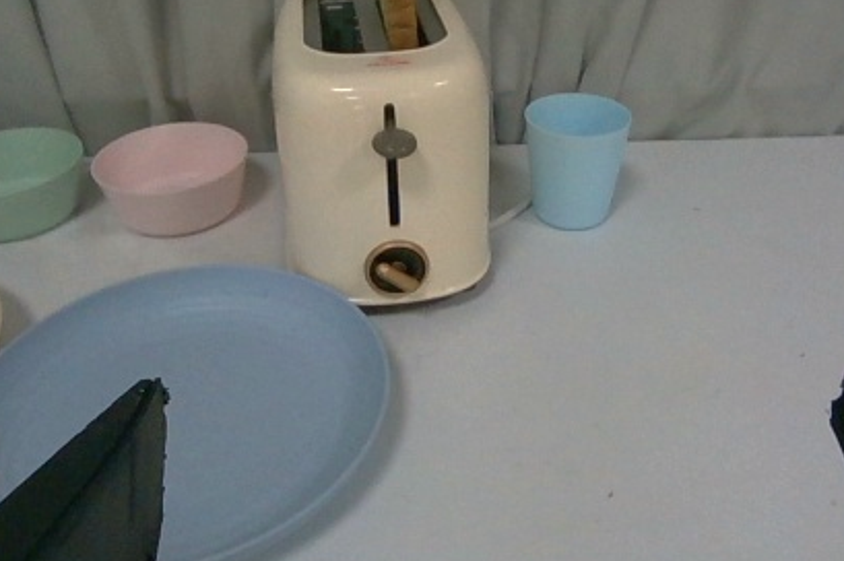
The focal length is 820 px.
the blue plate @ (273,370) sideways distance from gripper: left: 8.4 centimeters
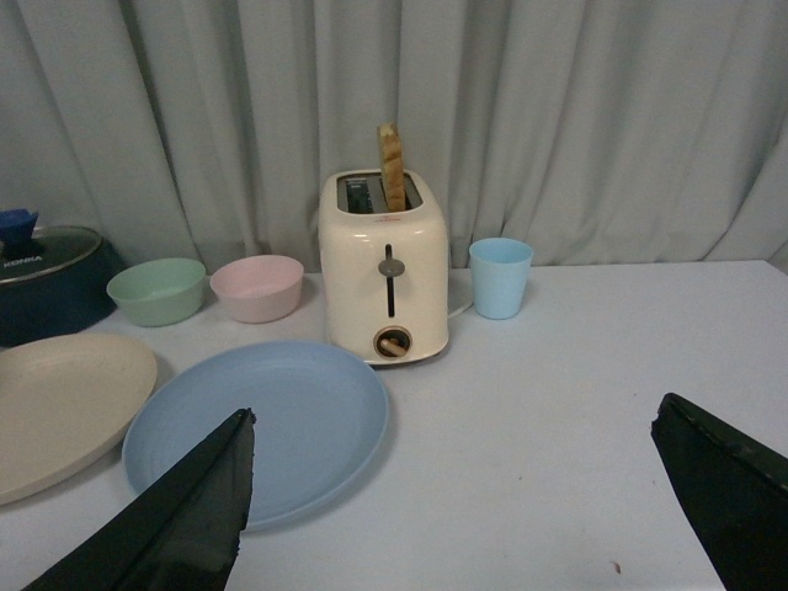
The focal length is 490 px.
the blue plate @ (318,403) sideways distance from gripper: left: 8.4 centimeters
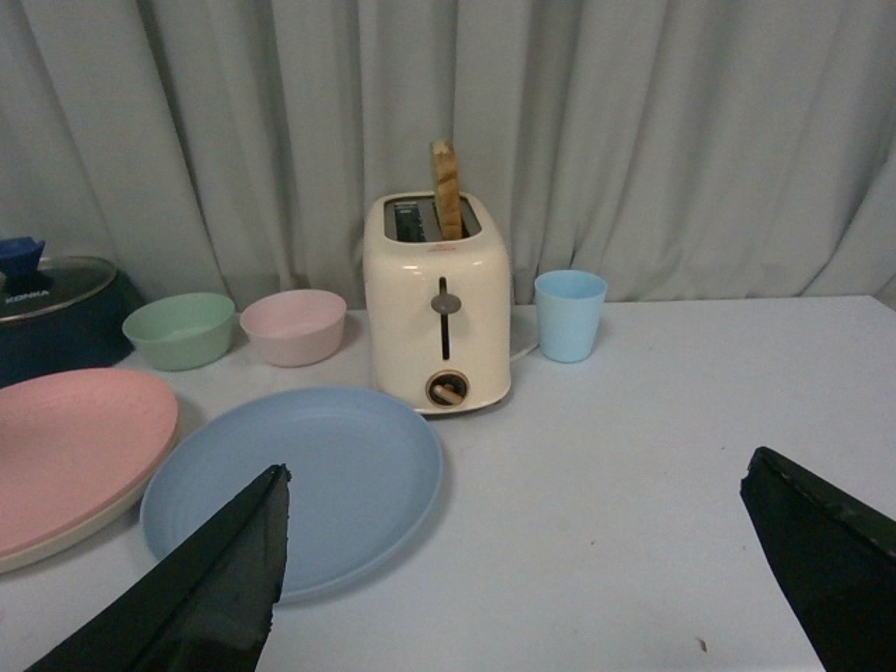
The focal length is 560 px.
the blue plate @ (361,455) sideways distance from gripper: left: 8.4 centimeters
